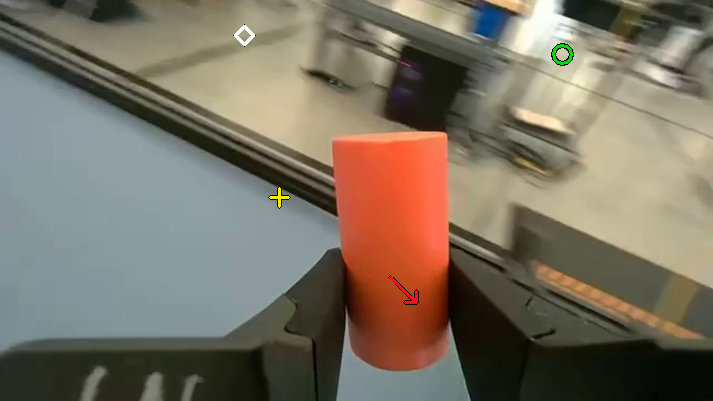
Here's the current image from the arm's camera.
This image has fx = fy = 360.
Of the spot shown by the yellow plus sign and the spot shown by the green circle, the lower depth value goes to the spot shown by the yellow plus sign.
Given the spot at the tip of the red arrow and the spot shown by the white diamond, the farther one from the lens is the spot shown by the white diamond.
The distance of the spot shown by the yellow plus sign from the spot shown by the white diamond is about 9.0ft.
